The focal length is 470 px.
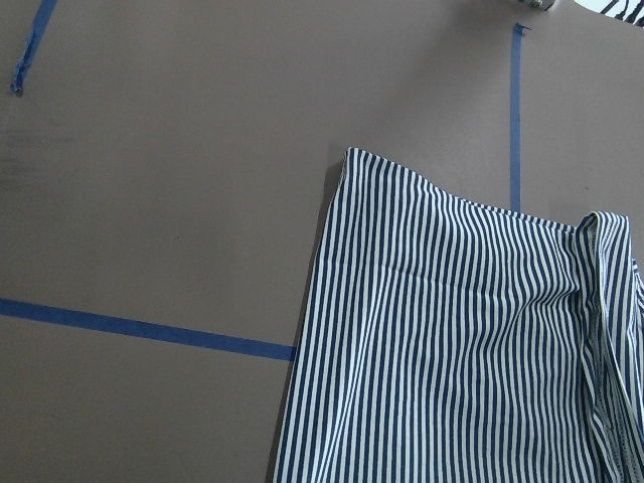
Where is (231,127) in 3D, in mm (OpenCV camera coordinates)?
(-70, -90, 360)

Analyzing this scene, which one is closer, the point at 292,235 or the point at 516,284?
the point at 292,235

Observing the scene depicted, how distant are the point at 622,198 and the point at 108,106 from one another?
0.444 meters

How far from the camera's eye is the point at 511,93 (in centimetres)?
43.3

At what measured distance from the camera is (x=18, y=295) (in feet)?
0.963

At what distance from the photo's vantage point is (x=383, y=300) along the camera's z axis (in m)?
0.342

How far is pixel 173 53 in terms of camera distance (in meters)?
0.367

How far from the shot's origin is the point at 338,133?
0.380 m

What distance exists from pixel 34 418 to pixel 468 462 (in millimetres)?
279

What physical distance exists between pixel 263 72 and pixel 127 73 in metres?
0.103

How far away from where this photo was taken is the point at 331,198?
36.1cm

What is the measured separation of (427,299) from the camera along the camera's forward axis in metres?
0.350

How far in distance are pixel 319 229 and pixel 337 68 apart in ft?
0.481

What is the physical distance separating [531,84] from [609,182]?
0.116m

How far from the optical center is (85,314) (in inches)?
11.76

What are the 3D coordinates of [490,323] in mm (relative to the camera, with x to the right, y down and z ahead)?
(127, 60, 355)

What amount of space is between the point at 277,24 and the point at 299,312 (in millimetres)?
245

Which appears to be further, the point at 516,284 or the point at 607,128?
the point at 607,128

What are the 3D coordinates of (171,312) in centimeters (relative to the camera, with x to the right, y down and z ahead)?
(-10.0, 4.5, 31.0)

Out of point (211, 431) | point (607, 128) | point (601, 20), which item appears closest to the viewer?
point (211, 431)

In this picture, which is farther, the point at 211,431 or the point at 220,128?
the point at 220,128

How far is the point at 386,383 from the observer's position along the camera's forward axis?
1.069 ft

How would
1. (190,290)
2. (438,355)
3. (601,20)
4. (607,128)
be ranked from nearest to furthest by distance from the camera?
(190,290) < (438,355) < (607,128) < (601,20)
